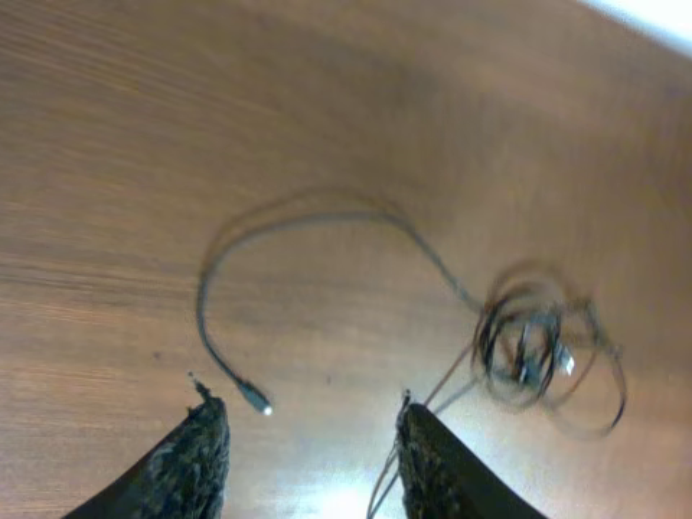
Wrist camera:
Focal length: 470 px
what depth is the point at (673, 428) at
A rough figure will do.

65 centimeters

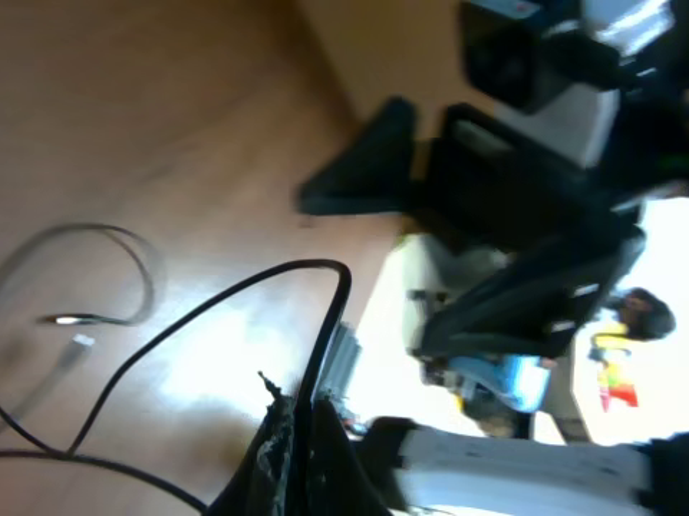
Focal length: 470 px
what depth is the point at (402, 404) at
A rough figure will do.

249 centimeters

